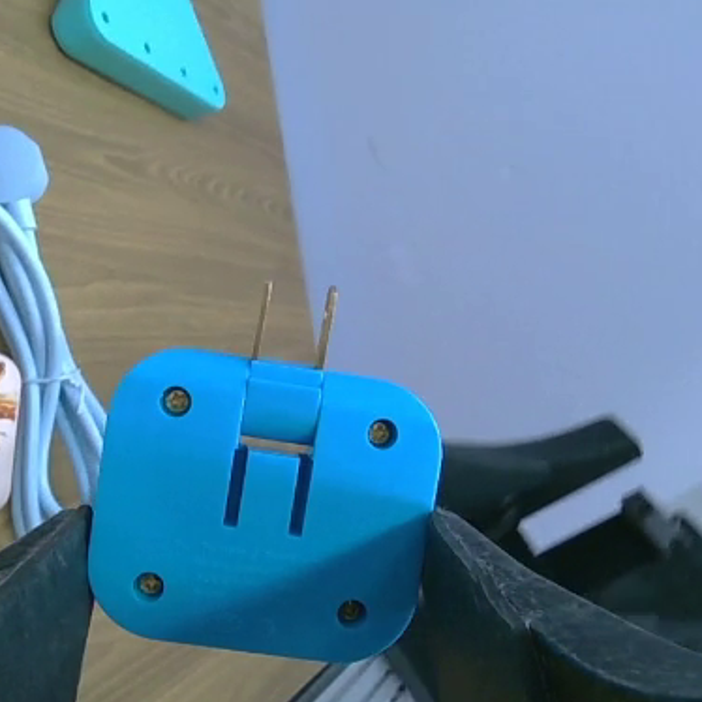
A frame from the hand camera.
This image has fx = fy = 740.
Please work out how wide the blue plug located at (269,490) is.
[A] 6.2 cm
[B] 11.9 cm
[A]
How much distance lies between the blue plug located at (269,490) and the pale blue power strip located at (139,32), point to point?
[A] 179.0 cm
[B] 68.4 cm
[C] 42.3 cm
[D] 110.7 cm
[C]
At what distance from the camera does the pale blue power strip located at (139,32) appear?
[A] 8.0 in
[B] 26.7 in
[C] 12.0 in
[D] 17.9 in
[D]
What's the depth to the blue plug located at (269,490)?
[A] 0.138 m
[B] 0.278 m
[A]
